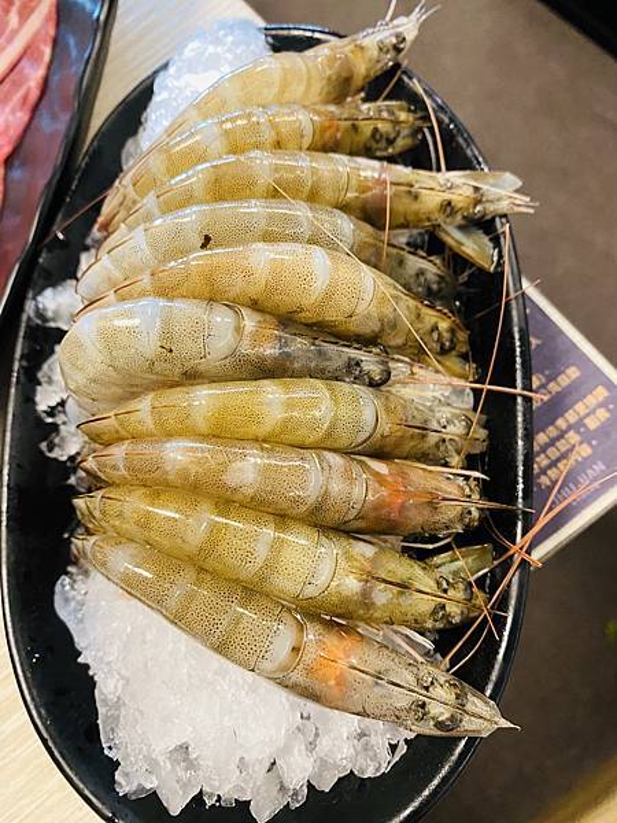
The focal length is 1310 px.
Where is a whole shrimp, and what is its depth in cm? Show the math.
Pixel: (295, 646)
Edges: (73, 547), (509, 724)
Size in the image = sqrt((509 - 73)**2 + (724 - 547)**2) = 471 px
Physical size ~ 13.0 cm
Depth = focal length * physical size / size in the image = 1310 * 13.0 / 471 = 36.2 cm
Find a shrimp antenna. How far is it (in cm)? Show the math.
Pixel: (494, 347)
Edges: (461, 460), (507, 224)
Size in the image = sqrt((507 - 461)**2 + (460 - 224)**2) = 240 px
Physical size ~ 7.3 cm
Depth = focal length * physical size / size in the image = 1310 * 7.3 / 240 = 39.8 cm
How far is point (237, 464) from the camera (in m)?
0.364
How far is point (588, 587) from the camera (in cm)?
51.2
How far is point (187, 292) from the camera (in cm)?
37.9
